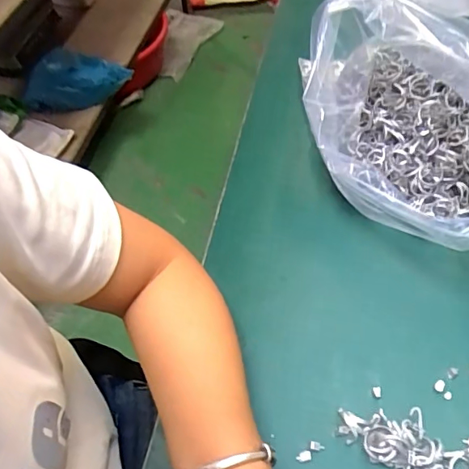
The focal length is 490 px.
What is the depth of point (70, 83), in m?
1.354
